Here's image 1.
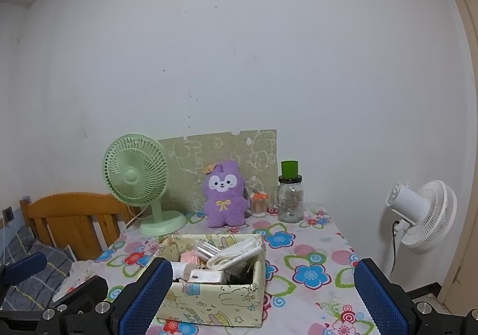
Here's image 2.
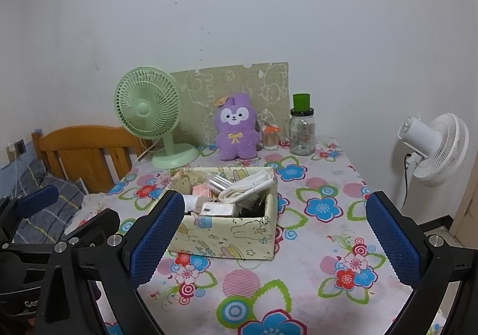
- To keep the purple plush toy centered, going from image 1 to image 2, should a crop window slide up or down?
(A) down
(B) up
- B
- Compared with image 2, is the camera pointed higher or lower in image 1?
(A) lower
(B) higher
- B
